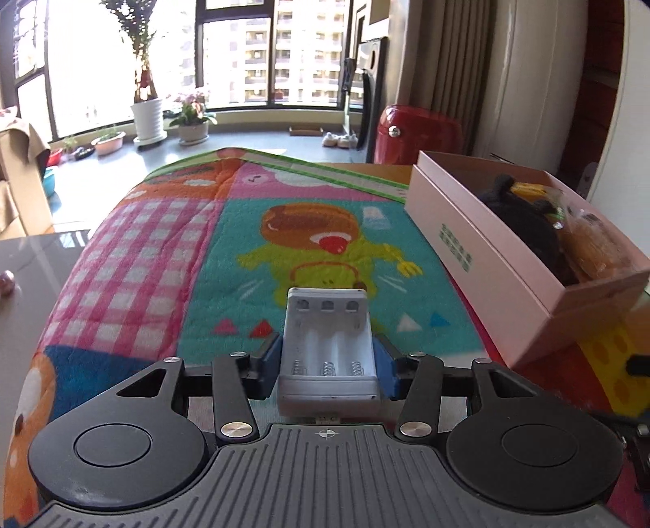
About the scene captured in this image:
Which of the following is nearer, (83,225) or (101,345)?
(101,345)

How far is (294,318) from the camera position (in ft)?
0.510

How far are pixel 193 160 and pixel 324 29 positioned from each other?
2.559 m

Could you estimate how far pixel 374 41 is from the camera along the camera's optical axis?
3.914 feet

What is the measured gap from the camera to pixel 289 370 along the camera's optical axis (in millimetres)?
134

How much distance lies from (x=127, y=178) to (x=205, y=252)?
201.3cm

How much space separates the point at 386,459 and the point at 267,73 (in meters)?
2.915

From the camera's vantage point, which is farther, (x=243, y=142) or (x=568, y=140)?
(x=243, y=142)

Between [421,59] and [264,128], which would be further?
[264,128]

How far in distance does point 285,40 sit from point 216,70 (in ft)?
2.223

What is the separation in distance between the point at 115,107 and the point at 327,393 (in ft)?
11.033

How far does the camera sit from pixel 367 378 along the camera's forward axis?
0.404 ft

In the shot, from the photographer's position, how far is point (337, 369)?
0.135m

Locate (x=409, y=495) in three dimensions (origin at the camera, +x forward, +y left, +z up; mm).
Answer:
(41, -15, -39)

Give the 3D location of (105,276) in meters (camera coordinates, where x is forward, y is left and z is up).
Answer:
(0.190, 0.169, -0.006)

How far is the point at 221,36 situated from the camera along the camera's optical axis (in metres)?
1.996

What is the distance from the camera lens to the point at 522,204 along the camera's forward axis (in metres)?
0.191

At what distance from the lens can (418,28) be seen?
75.0cm

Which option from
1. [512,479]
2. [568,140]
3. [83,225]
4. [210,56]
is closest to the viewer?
[512,479]

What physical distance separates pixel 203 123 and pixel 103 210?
46.23 inches

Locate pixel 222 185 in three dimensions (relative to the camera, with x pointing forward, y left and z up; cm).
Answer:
(32.5, 11.8, 9.5)

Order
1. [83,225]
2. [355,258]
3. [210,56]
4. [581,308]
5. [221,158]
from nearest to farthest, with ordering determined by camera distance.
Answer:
1. [581,308]
2. [355,258]
3. [221,158]
4. [83,225]
5. [210,56]

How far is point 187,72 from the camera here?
214.8cm
